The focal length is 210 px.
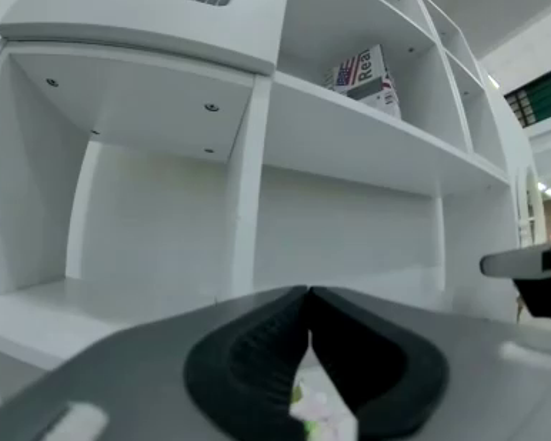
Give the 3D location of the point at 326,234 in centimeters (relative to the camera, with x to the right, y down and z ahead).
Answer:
(11.5, 3.4, 48.6)

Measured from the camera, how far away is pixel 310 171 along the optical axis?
468mm

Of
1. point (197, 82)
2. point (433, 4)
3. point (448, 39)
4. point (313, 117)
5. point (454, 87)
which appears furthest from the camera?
point (448, 39)

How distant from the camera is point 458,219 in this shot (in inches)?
22.90

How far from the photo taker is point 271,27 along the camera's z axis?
0.167 metres

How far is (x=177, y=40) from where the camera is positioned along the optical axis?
14.0 cm

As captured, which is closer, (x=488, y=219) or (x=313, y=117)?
(x=313, y=117)

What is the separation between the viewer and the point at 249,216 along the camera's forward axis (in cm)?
16.9

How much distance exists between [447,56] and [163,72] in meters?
0.688

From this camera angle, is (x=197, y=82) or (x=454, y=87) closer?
(x=197, y=82)

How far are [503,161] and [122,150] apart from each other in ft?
3.207

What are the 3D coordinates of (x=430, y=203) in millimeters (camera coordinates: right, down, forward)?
(523, -42, 622)

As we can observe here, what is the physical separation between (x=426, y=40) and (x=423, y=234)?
0.570m

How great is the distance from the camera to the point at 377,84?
35.6 cm

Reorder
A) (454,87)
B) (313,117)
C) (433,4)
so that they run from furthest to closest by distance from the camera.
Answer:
1. (433,4)
2. (454,87)
3. (313,117)

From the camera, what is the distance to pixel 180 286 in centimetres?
40.0

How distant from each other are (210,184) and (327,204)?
0.262 metres

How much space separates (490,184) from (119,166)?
36.23 inches

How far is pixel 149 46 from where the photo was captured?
13.9 centimetres

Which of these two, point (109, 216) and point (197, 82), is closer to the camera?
point (197, 82)

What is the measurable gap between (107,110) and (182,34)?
0.542ft

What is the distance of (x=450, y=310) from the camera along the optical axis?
0.593m

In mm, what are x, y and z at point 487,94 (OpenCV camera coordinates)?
(698, -389, 429)
